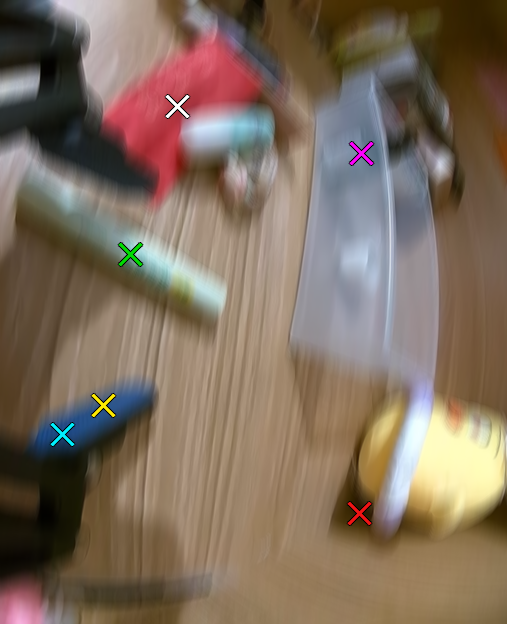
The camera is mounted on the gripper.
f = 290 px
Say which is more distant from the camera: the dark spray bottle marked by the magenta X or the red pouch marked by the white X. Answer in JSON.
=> {"answer": "dark spray bottle"}
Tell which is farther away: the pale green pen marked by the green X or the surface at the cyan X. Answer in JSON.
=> {"answer": "pale green pen marked by the green X"}
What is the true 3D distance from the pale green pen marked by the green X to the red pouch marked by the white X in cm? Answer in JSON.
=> {"answer_cm": 8.9}
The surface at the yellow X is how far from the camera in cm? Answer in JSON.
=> {"answer_cm": 8.7}
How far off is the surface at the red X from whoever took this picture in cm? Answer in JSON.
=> {"answer_cm": 26.9}
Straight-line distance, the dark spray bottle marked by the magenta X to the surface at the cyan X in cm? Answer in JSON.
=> {"answer_cm": 24.6}
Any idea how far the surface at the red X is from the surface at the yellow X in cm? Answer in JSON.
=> {"answer_cm": 33.0}
